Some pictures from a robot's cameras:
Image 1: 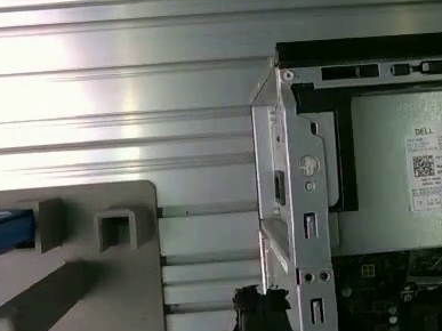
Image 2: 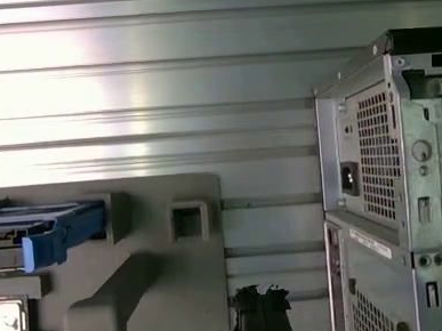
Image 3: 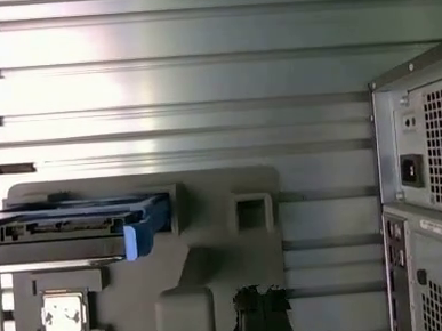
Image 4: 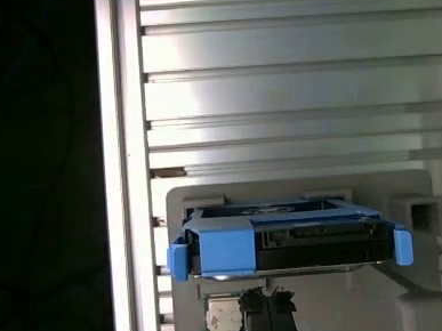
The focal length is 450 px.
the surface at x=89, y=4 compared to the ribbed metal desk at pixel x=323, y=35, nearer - the ribbed metal desk at pixel x=323, y=35
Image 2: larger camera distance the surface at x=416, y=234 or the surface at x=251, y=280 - the surface at x=251, y=280
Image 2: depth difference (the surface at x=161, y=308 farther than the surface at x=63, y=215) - 4.4 in
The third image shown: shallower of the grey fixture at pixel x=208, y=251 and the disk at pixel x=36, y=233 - the disk
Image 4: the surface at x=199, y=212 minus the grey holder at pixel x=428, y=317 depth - 3.3 in
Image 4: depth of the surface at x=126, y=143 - 15.0 in
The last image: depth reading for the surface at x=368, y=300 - 14.5 in
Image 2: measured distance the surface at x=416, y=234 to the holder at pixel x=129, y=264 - 8.3 in
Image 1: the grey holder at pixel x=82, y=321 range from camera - 14.6 in
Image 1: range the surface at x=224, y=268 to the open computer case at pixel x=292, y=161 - 7.7 in
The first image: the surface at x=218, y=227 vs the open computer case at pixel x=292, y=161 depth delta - 6.8 in
